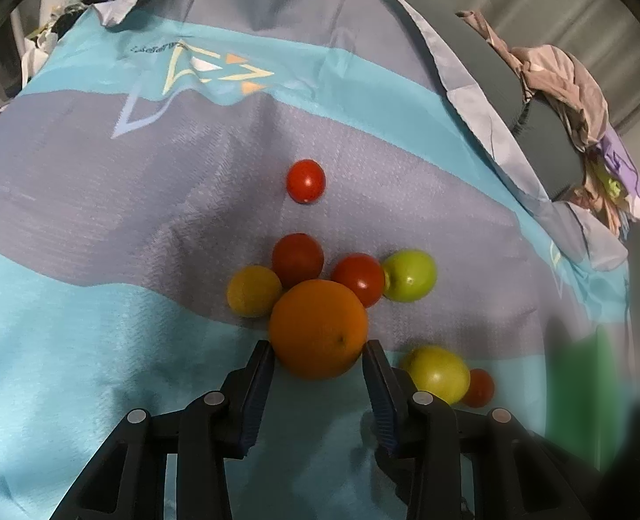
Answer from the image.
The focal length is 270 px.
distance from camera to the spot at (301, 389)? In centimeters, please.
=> 12.6 centimeters
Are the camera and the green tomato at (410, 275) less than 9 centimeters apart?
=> no
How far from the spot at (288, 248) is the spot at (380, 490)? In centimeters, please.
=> 14.4 centimeters
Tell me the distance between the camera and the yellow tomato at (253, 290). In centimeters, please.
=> 12.2 centimeters
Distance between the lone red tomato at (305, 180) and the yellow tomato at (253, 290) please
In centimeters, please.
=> 8.0 centimeters
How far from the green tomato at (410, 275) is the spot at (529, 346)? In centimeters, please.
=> 14.3 centimeters
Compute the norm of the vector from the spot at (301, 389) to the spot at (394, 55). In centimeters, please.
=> 43.7 centimeters
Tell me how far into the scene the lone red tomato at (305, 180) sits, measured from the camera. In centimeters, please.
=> 16.5 centimeters
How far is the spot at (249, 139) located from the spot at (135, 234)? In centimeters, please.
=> 8.6 centimeters
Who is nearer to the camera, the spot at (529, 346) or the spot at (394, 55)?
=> the spot at (529, 346)
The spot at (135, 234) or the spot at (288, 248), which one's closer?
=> the spot at (135, 234)
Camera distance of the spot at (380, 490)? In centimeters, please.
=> 10.6 centimeters
